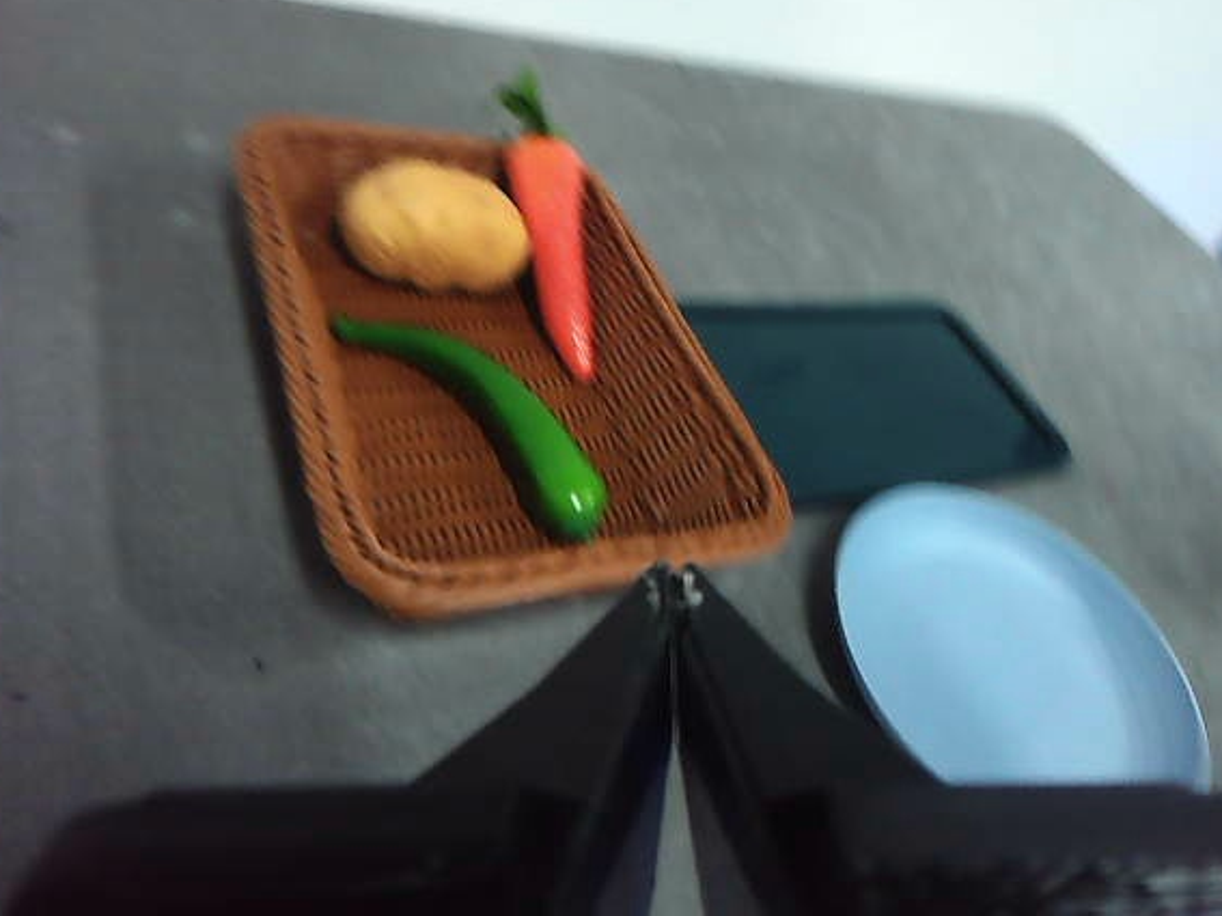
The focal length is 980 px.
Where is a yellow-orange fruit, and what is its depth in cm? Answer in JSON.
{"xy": [434, 227], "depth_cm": 47.3}
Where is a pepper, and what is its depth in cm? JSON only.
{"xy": [533, 438], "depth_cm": 42.4}
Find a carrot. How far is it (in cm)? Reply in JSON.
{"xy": [557, 248], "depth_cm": 51.2}
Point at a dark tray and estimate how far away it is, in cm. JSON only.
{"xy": [873, 399], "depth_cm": 61.3}
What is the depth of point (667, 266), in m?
0.64
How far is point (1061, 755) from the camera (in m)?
0.47
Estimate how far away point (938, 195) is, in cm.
88.9
